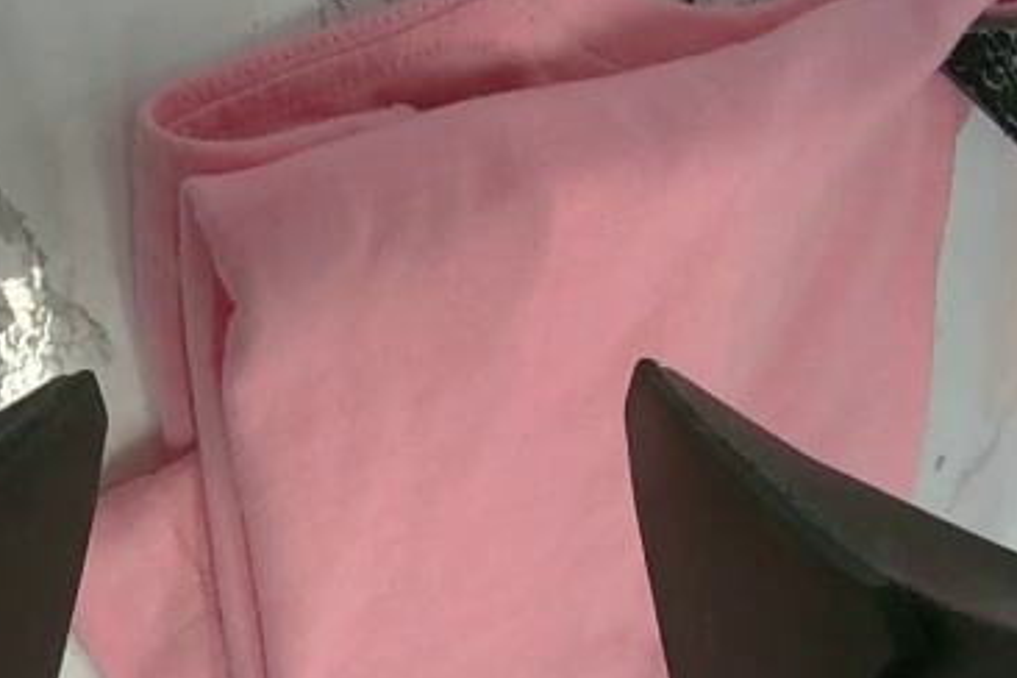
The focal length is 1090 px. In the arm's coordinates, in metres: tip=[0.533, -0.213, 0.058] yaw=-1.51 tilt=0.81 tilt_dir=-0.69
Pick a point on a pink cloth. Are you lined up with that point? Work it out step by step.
Pink cloth: pixel (426, 220)
Where the gripper would land if lowered vertically: (292, 355)
Offset right in the image ≈ 0.024 m
Offset up in the image ≈ 0.018 m
Image right, in the arm's axes = (cos(yaw), sin(yaw)) = (cos(-1.51), sin(-1.51)) = (0.061, -0.998)
Image up, in the arm's axes = (-sin(yaw), cos(yaw)) = (0.998, 0.061)
Move = offset right * image right + offset up * image up = 0.024 * (0.061, -0.998) + 0.018 * (0.998, 0.061) = (0.019, -0.023) m
Target = tip + move = (0.533, -0.213) + (0.019, -0.023) = (0.552, -0.236) m
Distance to move = sqrt(0.019^2 + (-0.023)^2) = 0.030 m
Lined up (within 0.02 m)? 0.030 >= 0.02, so no
